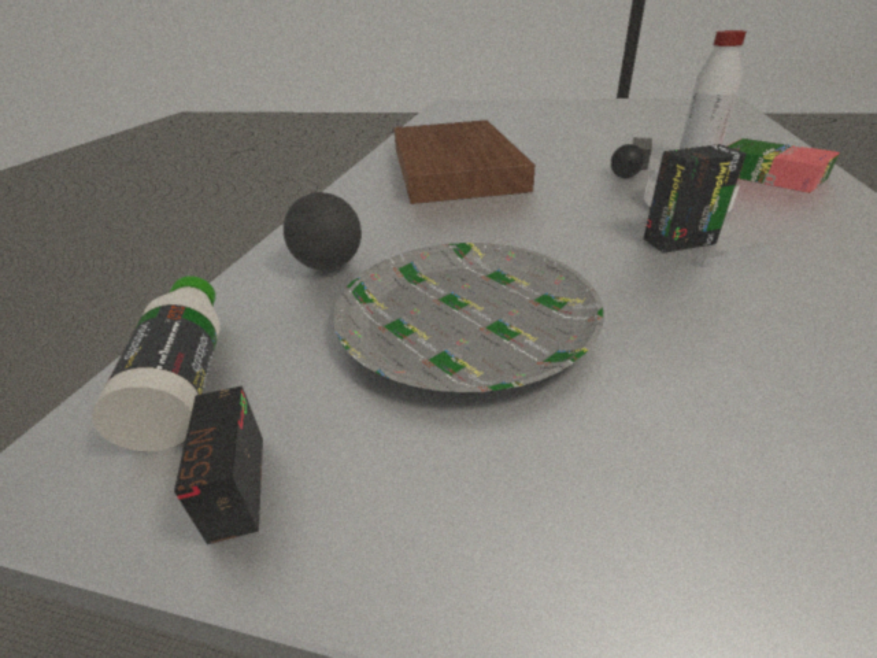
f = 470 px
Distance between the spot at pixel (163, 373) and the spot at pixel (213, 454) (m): 0.072 m
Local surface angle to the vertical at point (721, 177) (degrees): 0°
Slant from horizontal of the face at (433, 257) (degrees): 35°
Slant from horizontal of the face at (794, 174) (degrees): 90°
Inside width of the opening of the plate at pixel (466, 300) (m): 0.182 m
